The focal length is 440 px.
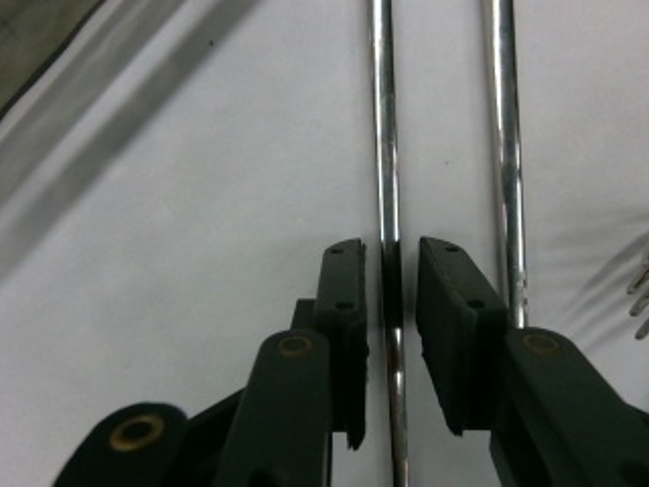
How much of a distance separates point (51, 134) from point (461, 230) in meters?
0.102

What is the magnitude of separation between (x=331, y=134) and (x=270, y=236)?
0.029m

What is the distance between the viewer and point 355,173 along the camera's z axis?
0.107 m

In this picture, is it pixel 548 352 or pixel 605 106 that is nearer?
pixel 548 352

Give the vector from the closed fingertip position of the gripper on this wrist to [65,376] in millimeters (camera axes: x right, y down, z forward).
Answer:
(-82, 26, 2)

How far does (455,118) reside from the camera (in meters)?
0.105

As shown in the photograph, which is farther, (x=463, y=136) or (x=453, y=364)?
(x=463, y=136)

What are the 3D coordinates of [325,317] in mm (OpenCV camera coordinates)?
(0, 12, 72)

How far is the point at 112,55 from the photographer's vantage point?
0.108m

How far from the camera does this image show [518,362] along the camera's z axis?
0.206 feet

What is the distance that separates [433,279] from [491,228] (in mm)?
34

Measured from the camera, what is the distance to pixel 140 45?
0.107 metres

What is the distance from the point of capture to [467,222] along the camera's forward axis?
4.21 inches

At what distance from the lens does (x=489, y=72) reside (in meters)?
0.104

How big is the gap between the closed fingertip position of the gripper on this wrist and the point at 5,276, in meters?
0.096

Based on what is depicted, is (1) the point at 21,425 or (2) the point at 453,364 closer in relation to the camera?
(2) the point at 453,364

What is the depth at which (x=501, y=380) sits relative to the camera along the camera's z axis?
67mm

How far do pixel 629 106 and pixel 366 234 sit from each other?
0.072m

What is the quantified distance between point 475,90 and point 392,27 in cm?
2.5

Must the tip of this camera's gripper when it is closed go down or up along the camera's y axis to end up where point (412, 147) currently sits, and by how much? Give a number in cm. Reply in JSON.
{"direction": "up", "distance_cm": 3.1}

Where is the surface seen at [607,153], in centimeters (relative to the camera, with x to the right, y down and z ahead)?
(7.0, -2.2, 10.4)

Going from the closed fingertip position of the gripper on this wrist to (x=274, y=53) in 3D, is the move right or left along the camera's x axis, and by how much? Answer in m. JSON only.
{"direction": "left", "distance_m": 0.029}

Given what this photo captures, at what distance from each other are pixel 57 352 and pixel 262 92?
82 millimetres

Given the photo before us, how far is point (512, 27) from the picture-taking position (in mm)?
102

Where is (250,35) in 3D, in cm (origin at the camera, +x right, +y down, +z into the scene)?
(-1.7, -5.0, 10.6)
